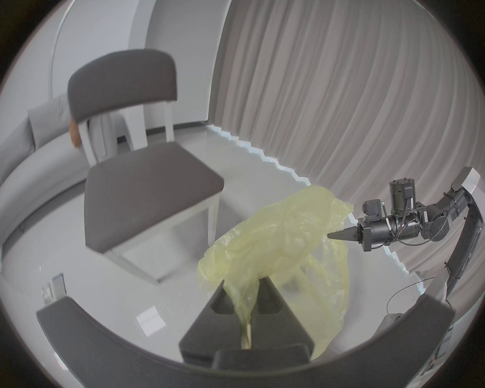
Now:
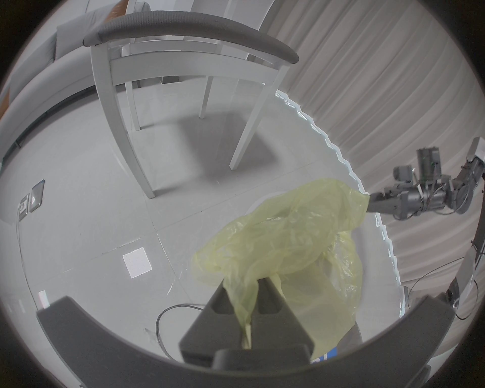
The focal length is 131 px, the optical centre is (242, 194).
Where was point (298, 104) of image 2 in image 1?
[260, 149]
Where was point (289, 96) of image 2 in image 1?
[252, 143]
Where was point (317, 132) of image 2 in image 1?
[283, 170]
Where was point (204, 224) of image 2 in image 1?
[199, 296]
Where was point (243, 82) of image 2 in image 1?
[208, 144]
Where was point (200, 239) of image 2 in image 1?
[199, 307]
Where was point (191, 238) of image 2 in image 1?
[193, 308]
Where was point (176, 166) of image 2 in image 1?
[168, 255]
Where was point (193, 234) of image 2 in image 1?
[193, 304]
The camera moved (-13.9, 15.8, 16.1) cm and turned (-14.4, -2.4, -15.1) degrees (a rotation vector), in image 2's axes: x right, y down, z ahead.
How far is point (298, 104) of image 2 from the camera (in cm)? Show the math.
Match in image 1: (260, 149)
Lens distortion: too large to triangulate
Depth by eye ≈ 121.6 cm
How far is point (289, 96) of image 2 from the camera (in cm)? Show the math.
Match in image 1: (252, 143)
Lens distortion: too large to triangulate
Depth by eye ≈ 121.2 cm
